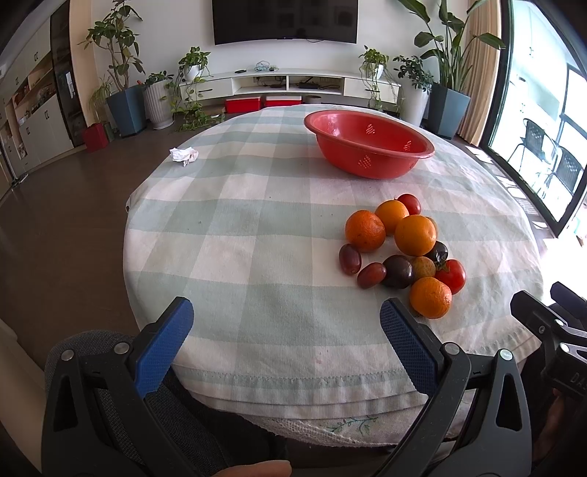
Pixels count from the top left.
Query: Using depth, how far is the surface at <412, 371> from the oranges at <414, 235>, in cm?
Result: 13.3
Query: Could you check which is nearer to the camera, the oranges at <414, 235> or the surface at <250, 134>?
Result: oranges at <414, 235>
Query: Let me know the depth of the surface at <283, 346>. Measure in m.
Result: 0.144
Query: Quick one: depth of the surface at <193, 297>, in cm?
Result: 17.1
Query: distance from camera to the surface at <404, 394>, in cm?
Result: 11.1
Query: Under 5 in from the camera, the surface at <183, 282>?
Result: No
